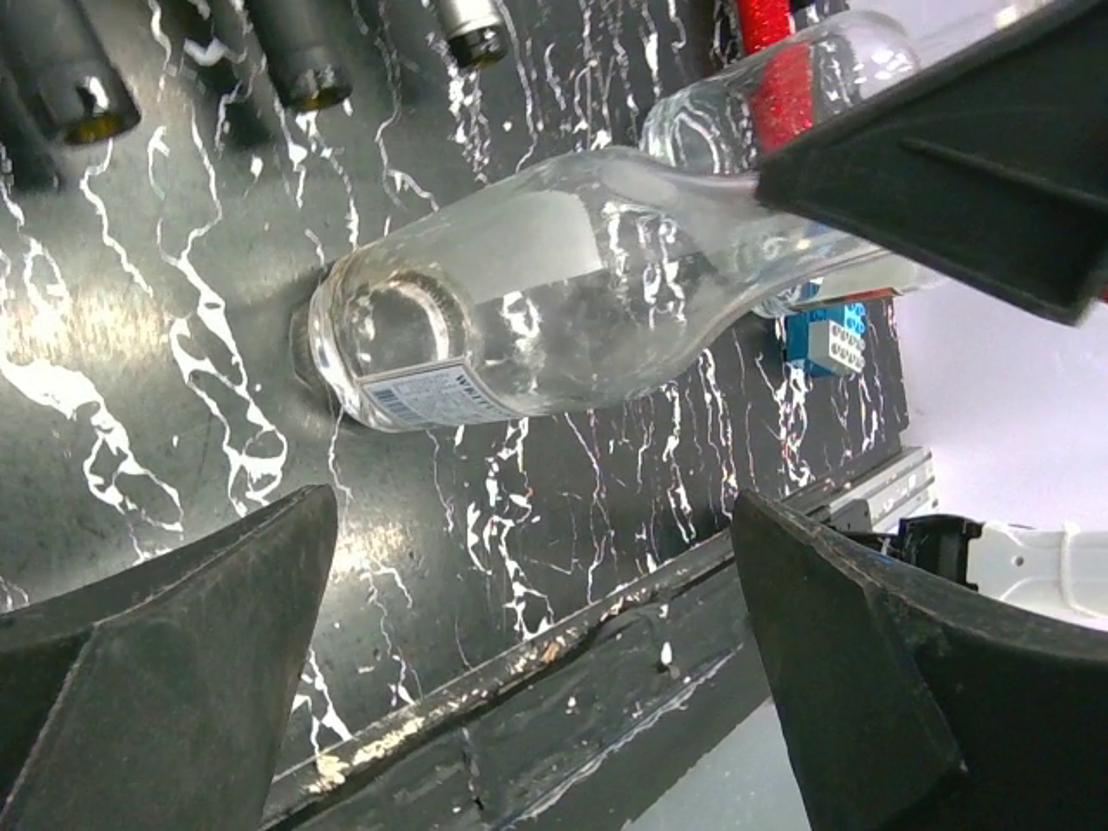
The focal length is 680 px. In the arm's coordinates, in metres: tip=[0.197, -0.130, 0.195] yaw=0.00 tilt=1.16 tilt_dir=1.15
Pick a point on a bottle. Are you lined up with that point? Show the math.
Bottle: at (563, 289)
Going straight down, the gripper lands at: (238, 500)
Gap right in the picture: about 0.039 m
Gap up in the picture: about 0.064 m
Picture right, in the arm's axes = (cos(yaw), sin(yaw)) = (cos(0.00), sin(0.00)) = (1.000, 0.000)
Picture up, in the arm's axes = (-sin(yaw), cos(yaw)) = (0.000, 1.000)
Move = gap right * picture right + gap up * picture up = 0.039 * (1.000, 0.000) + 0.064 * (0.000, 1.000) = (0.039, 0.064) m
Target = tip + move = (0.197, -0.130) + (0.039, 0.064) = (0.236, -0.066) m
Length of the move = sqrt(0.039^2 + 0.064^2) = 0.075 m
Lined up (within 0.02 m)? 0.075 >= 0.02, so no
